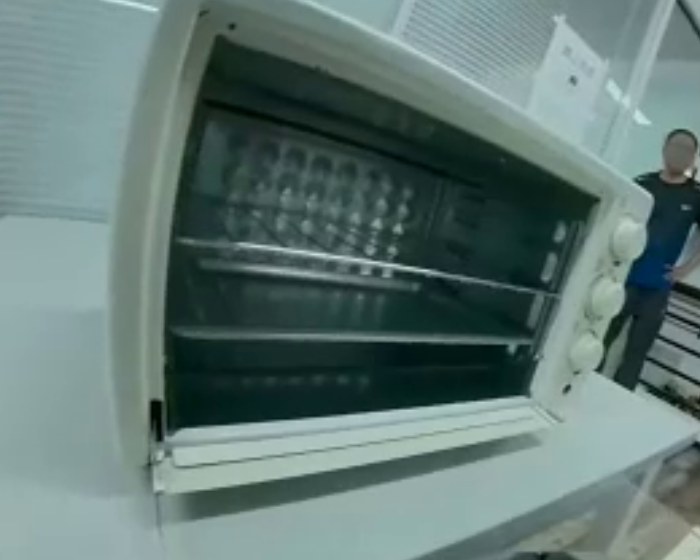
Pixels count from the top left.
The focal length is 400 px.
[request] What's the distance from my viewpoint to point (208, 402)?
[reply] 11.2 in
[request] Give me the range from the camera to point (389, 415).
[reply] 12.1 in
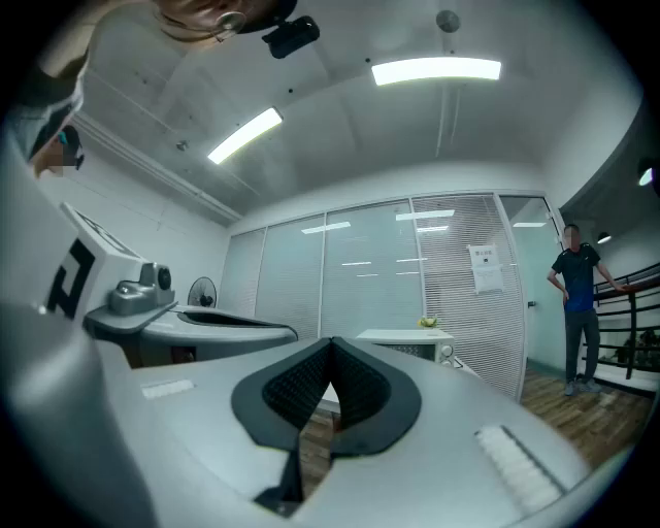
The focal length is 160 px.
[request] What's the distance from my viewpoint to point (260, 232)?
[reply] 100.2 in
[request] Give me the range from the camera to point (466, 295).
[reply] 46.7 in
